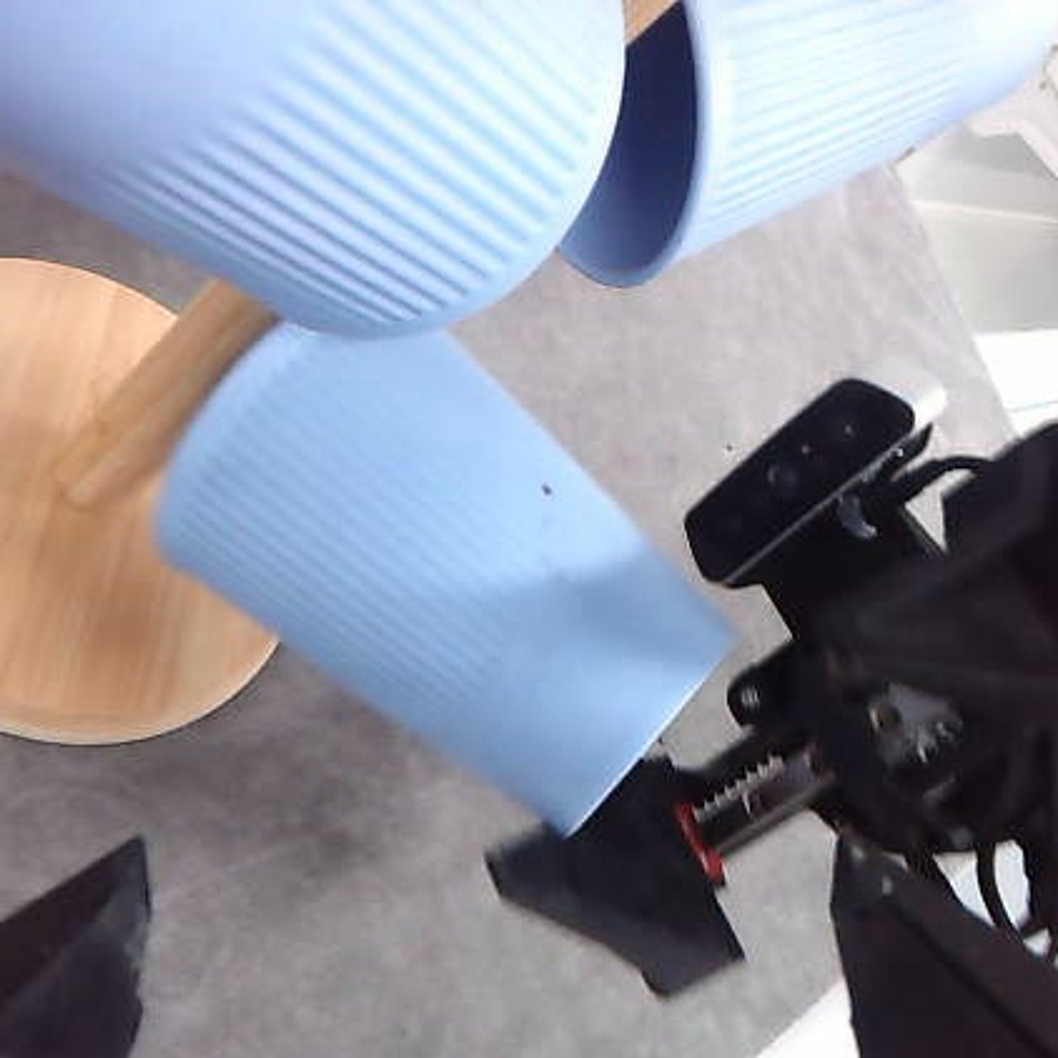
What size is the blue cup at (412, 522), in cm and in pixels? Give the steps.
Real size ≈ 11.3 cm
Edges: (221, 384), (675, 714)
Size in pixels = sqrt((675 - 221)^2 + (714 - 384)^2) = 561 px
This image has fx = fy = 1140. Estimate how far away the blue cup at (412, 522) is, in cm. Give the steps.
Depth = focal length * real size / size in pixels = 1140 * 11.3 / 561 = 23.0 cm
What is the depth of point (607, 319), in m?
0.564
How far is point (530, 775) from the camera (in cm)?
24.4
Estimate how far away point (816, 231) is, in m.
0.757
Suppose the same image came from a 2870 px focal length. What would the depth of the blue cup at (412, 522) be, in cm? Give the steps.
Depth = focal length * real size / size in pixels = 2870 * 11.3 / 561 = 57.8 cm
